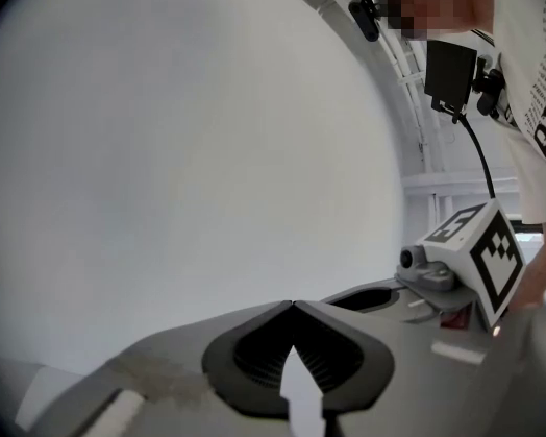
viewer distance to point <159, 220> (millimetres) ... 253
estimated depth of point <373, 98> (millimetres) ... 973
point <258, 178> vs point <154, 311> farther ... point <258, 178>
